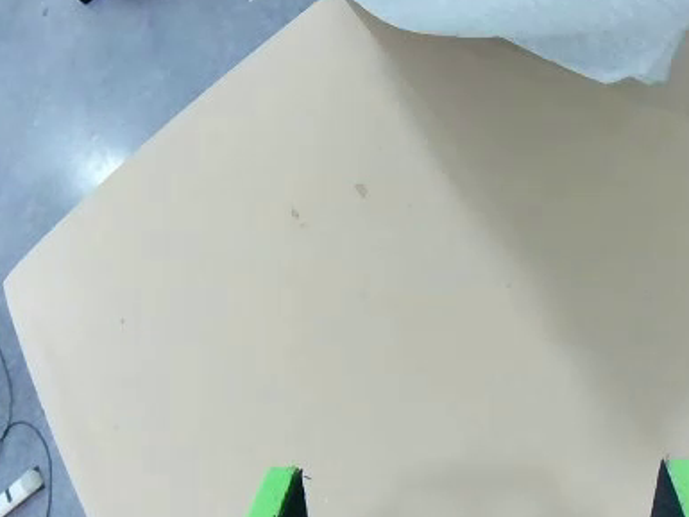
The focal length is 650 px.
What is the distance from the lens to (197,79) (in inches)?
69.43

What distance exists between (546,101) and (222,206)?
28.0cm

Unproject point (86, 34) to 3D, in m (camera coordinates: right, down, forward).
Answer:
(-0.892, -0.770, 2.027)

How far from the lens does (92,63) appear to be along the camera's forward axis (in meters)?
1.975

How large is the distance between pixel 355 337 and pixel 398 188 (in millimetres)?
117

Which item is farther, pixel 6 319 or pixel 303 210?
pixel 6 319

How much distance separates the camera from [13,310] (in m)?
0.620

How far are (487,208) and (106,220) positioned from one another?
0.359m

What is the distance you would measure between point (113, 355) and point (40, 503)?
4.652 ft

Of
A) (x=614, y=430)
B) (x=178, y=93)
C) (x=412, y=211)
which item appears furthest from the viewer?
(x=178, y=93)

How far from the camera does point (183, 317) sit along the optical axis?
21.16 inches

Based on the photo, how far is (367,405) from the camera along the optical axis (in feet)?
1.511

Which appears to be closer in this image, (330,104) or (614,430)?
(614,430)

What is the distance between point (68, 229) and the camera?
2.015ft

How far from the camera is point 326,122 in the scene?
1.737ft

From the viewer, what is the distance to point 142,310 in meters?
0.556

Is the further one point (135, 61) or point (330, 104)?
point (135, 61)

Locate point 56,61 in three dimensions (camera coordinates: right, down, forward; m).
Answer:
(-1.017, -0.692, 2.058)

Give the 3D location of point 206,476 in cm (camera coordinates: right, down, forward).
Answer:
(-11.2, 17.6, 49.6)

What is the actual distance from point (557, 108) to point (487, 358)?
19.4 centimetres

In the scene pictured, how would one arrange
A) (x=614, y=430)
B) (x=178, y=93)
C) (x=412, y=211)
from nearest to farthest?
(x=614, y=430)
(x=412, y=211)
(x=178, y=93)

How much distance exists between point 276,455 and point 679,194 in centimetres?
35.3

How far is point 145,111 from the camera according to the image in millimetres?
1814
